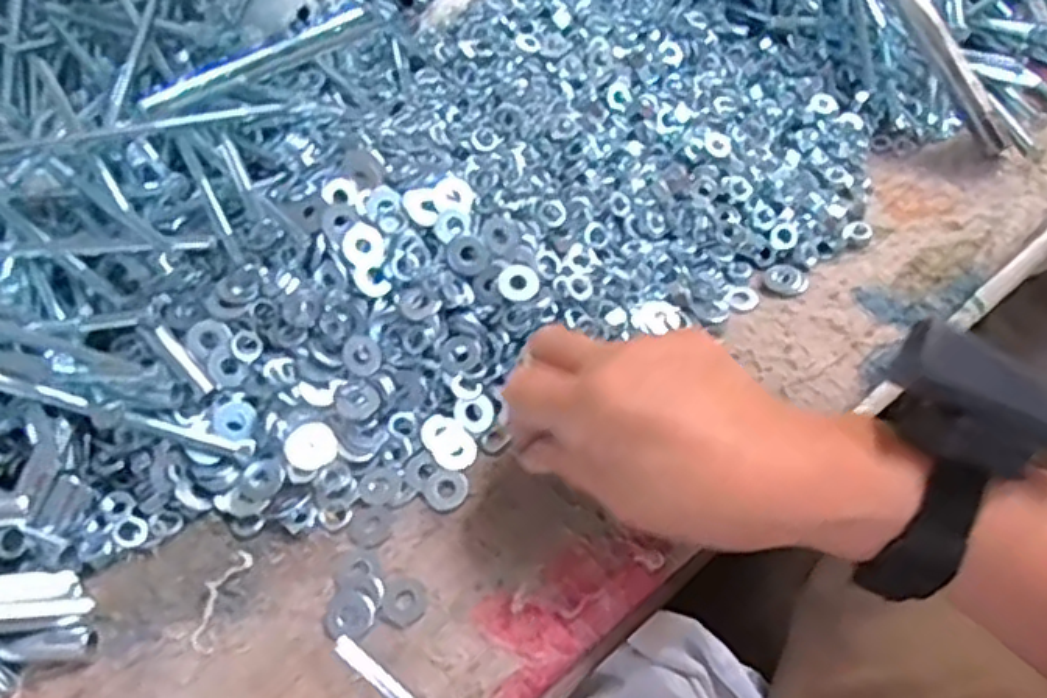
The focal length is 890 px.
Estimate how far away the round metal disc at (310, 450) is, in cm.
39.1
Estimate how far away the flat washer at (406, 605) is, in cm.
35.3
